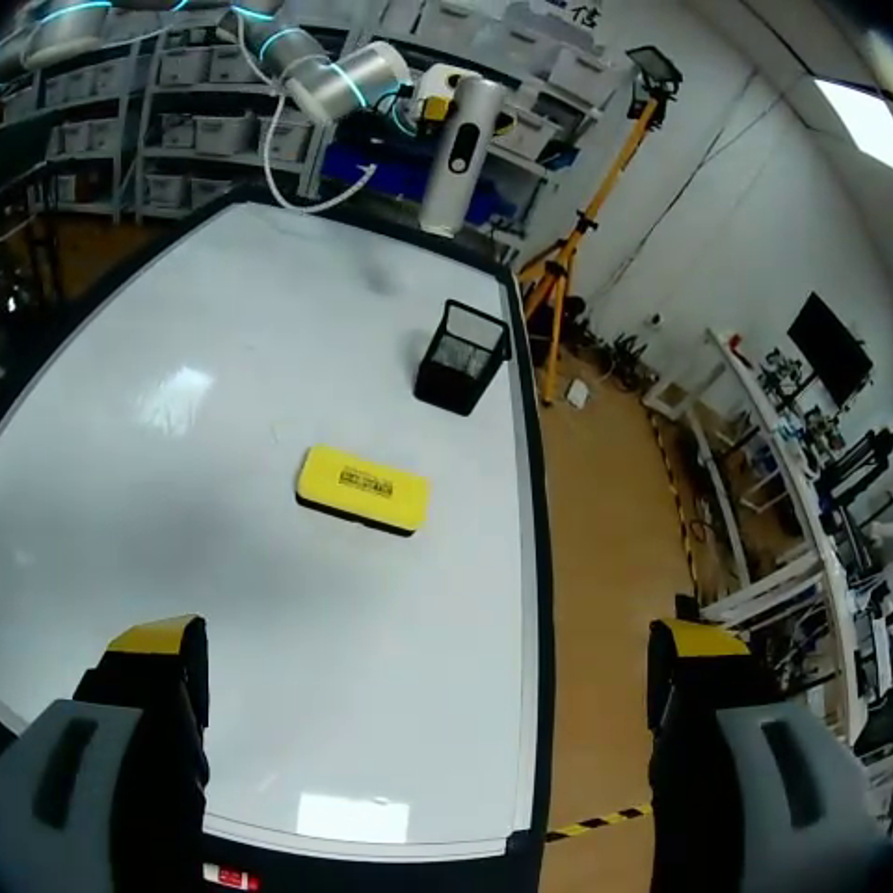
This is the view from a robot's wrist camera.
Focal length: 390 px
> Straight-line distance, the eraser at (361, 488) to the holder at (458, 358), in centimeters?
around 17.1 centimeters
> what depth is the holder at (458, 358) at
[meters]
around 0.400 meters
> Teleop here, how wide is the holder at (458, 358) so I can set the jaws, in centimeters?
around 7.5 centimeters
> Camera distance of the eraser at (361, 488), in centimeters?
around 33.1 centimeters
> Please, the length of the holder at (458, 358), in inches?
around 4.7 inches
